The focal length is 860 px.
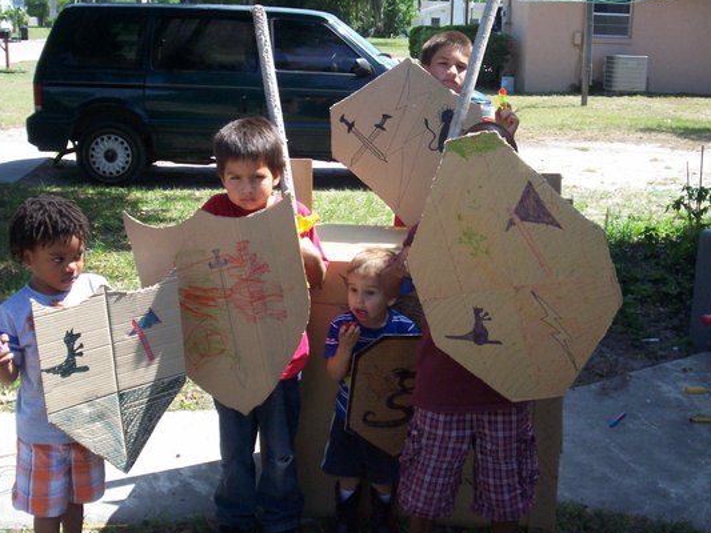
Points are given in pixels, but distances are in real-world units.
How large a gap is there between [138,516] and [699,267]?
127 inches

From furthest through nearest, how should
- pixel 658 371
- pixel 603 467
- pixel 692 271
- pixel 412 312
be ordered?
pixel 692 271 → pixel 658 371 → pixel 603 467 → pixel 412 312

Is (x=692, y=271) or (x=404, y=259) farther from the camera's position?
(x=692, y=271)

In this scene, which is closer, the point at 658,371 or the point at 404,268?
the point at 404,268

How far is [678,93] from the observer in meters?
21.2

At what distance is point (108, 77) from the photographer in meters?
8.90

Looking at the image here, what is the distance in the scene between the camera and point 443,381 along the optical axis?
2553 mm

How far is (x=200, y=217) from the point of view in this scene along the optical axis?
8.32 feet

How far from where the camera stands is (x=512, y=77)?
858 inches

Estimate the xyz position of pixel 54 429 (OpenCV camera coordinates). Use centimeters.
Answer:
(-88, 48, 254)

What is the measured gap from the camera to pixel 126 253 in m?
6.13

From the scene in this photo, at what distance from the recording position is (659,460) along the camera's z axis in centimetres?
365

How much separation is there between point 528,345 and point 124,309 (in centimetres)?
113

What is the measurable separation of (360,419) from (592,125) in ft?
41.7

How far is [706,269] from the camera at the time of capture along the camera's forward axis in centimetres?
466

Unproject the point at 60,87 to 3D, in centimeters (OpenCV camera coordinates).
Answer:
(-306, -186, 890)

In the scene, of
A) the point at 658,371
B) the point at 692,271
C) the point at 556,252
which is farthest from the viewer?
the point at 692,271

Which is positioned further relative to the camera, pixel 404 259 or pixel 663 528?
pixel 663 528

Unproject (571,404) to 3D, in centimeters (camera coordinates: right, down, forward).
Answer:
(105, 67, 421)

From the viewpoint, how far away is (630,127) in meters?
14.5

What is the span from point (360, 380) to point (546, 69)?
19.8 metres

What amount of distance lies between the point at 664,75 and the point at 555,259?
831 inches

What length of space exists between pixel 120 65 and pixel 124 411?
283 inches
